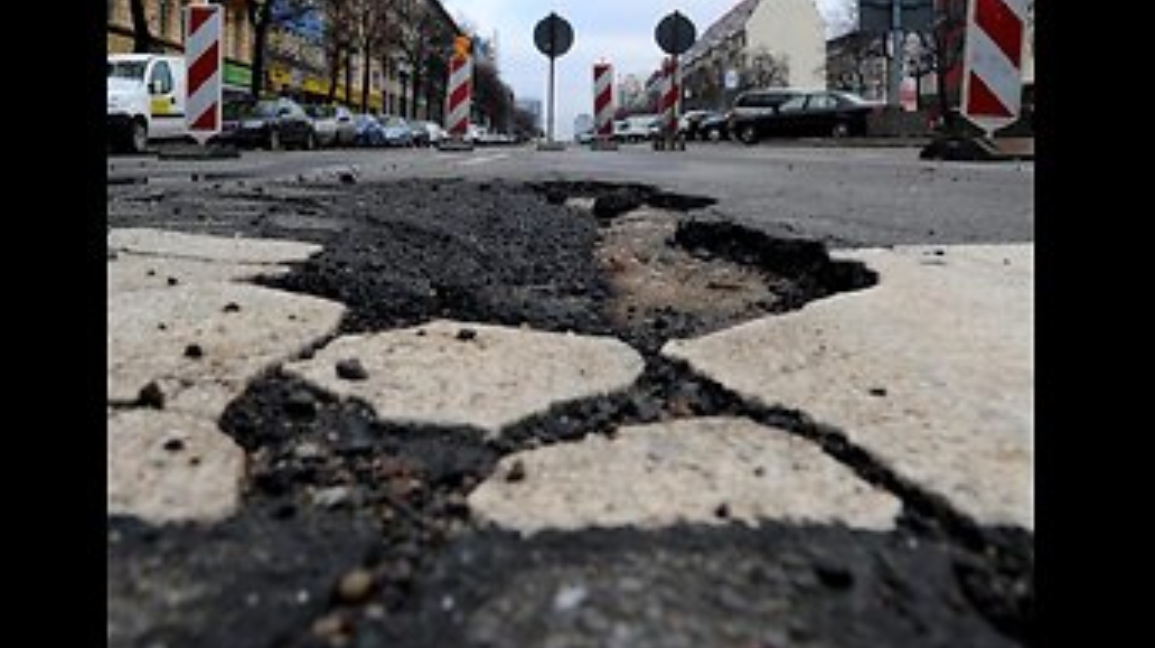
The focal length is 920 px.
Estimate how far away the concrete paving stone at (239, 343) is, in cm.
121.7
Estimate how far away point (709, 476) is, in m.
0.792
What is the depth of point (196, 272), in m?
1.706
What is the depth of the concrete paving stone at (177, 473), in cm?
78.9
